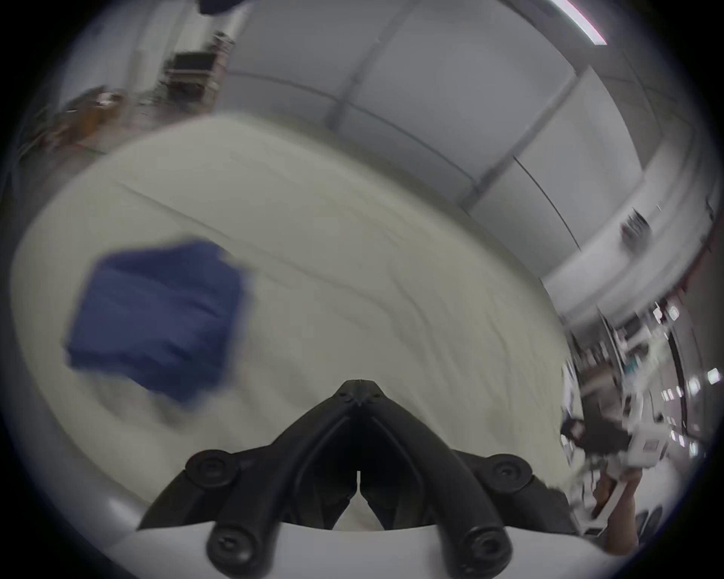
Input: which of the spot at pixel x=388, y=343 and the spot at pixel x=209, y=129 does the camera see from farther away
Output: The spot at pixel x=209, y=129
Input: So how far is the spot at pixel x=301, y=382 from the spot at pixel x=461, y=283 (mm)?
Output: 403 millimetres
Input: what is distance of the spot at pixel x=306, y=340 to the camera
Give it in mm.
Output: 229 millimetres
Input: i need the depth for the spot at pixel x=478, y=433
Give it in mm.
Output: 262 millimetres
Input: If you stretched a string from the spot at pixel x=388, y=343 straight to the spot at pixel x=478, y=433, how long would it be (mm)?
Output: 222 millimetres
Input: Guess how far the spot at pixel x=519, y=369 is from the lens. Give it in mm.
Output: 409 millimetres
